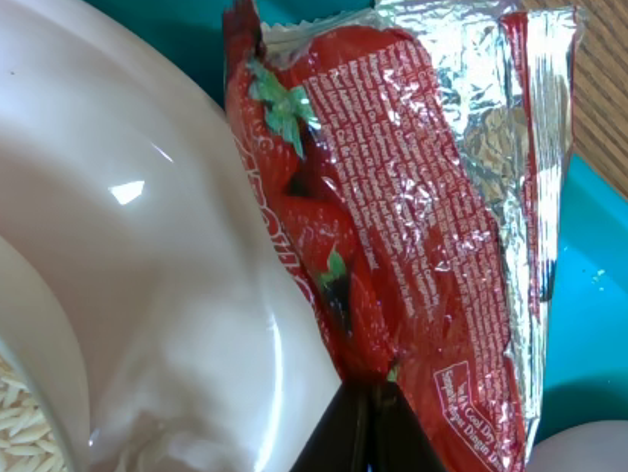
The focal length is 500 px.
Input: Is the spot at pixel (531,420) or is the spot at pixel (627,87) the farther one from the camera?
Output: the spot at pixel (627,87)
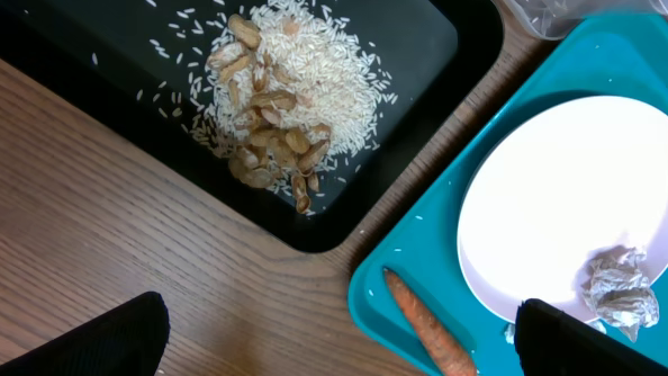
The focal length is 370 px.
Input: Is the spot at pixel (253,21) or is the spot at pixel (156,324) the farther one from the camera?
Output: the spot at pixel (253,21)
